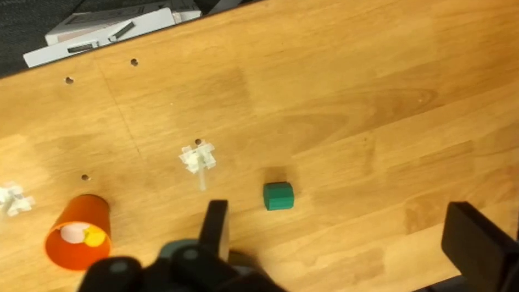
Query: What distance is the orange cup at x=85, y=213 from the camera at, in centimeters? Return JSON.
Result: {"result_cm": 50.7}
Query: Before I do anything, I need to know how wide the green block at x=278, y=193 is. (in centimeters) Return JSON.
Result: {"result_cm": 4.3}
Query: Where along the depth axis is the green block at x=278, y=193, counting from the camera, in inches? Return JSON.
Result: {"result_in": 22.5}
